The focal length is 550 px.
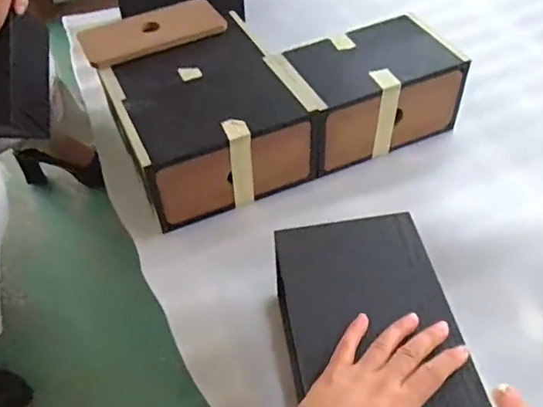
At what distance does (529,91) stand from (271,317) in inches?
20.39

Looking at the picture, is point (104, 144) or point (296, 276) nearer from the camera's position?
point (296, 276)

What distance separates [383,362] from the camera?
411mm

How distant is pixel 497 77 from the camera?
2.744 feet

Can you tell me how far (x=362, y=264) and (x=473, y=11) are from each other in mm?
638

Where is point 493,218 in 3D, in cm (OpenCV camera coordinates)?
(27.0, 2.0, 67.4)

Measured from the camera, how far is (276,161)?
678mm

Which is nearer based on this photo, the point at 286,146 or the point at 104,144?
the point at 286,146

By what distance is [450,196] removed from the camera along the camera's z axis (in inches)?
27.65

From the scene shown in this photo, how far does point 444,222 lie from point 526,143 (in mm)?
179

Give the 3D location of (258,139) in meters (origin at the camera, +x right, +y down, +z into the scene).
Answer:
(-0.016, -0.074, 0.643)

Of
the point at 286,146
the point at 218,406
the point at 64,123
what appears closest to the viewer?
the point at 218,406

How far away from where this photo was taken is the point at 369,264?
50.7 centimetres

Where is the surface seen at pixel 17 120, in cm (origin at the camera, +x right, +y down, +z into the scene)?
(-30.2, -9.8, 64.9)

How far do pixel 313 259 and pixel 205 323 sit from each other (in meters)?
0.140

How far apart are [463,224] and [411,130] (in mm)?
151

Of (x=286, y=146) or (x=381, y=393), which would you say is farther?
(x=286, y=146)

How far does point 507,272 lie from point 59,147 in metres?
0.837

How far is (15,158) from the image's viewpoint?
1.077m

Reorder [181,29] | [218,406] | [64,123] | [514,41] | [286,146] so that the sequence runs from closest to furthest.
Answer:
1. [218,406]
2. [286,146]
3. [181,29]
4. [514,41]
5. [64,123]

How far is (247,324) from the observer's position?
581 millimetres

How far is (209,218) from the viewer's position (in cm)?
68.0

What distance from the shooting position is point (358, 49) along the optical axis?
748mm
